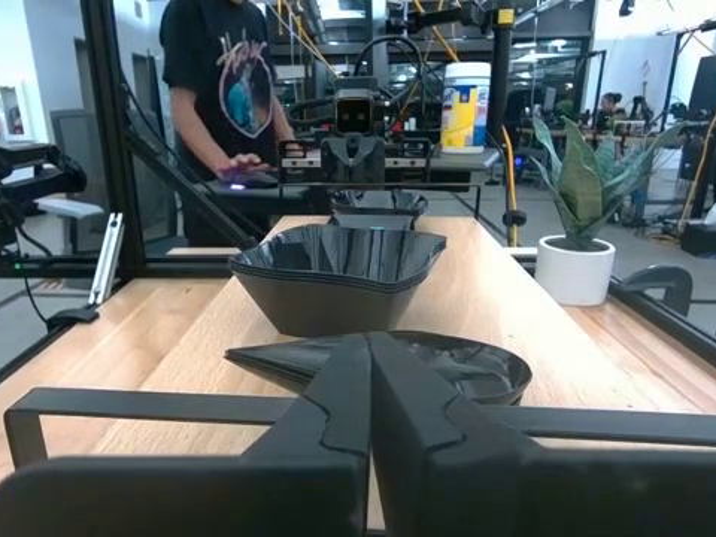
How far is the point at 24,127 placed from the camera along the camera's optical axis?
437.6cm

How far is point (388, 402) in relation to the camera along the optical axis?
82mm

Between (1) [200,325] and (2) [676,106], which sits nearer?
(1) [200,325]

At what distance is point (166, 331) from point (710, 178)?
15.290 feet

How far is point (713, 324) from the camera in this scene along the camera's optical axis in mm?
2665

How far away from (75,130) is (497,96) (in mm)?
1544

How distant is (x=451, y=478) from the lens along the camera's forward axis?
0.188 ft

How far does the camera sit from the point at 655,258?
3.796 meters

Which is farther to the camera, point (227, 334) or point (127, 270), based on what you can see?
point (127, 270)

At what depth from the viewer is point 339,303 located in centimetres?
20.8

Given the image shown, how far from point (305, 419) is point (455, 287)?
24.3cm

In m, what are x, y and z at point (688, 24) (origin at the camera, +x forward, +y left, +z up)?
(4.308, -2.790, 2.069)

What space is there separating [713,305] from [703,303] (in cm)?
4.8

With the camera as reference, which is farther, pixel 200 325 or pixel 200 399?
pixel 200 325

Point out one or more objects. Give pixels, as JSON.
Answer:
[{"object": "teardrop", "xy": [446, 363]}, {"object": "person", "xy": [221, 103]}]

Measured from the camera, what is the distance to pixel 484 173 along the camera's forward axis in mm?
1030

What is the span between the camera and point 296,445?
0.059 metres

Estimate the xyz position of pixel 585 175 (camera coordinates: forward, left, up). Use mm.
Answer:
(619, -280, 115)
